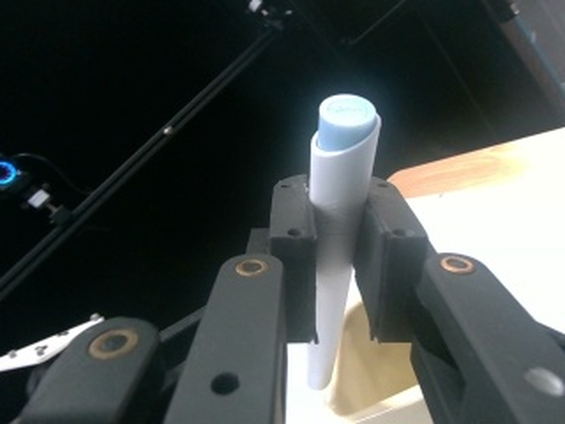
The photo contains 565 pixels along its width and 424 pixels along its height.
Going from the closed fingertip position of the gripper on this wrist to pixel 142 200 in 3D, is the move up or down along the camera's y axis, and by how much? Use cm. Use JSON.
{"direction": "up", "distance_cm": 4.0}

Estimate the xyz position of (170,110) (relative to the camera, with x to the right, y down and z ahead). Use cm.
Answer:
(-33.6, -30.7, 117.9)

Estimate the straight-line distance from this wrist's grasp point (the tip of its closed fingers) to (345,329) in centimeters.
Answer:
12.3

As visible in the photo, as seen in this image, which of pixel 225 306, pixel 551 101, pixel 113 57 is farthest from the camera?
pixel 551 101

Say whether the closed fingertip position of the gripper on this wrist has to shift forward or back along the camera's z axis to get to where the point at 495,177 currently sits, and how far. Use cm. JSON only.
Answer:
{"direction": "forward", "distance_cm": 31.0}

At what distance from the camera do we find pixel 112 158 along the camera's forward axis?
111.3cm

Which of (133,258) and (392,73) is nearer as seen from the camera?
(133,258)

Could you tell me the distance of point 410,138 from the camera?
1.443m

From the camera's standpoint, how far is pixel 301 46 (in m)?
1.305

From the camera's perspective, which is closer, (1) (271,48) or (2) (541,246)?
(2) (541,246)

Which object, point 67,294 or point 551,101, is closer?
point 67,294

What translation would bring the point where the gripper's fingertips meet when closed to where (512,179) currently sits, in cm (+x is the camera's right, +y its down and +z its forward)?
(23.2, -4.2, 28.4)

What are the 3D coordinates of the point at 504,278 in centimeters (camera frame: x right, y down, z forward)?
(17.3, 5.2, 28.9)

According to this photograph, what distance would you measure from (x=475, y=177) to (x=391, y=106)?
1031mm

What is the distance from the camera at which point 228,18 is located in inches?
49.72

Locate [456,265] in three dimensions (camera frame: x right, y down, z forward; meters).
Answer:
(0.034, 0.010, 0.072)

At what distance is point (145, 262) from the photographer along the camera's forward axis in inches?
45.59

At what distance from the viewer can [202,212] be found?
1213 millimetres

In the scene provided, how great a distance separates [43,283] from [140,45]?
72.1 cm

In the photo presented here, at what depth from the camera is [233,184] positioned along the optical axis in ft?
4.096

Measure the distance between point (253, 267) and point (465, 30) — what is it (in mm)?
1454

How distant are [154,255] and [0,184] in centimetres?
41.3

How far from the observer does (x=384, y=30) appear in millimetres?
1294

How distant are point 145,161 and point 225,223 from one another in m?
0.300

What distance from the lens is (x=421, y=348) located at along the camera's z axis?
77 mm

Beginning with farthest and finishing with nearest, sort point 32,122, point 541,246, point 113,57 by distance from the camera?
point 113,57 > point 32,122 > point 541,246
